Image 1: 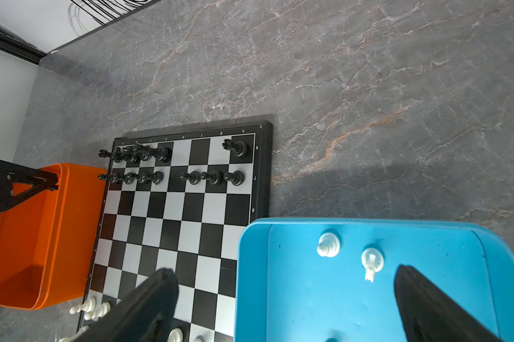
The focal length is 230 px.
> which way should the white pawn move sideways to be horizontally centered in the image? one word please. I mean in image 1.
Right.
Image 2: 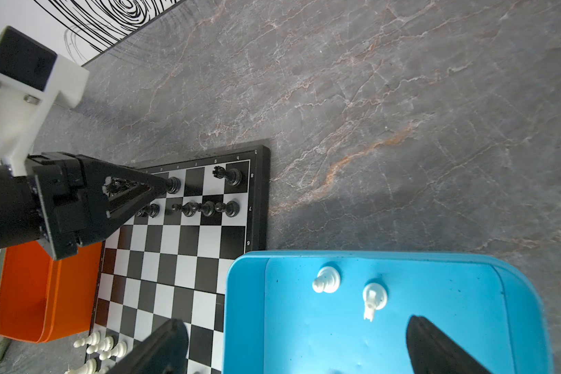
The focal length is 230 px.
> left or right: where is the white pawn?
Left.
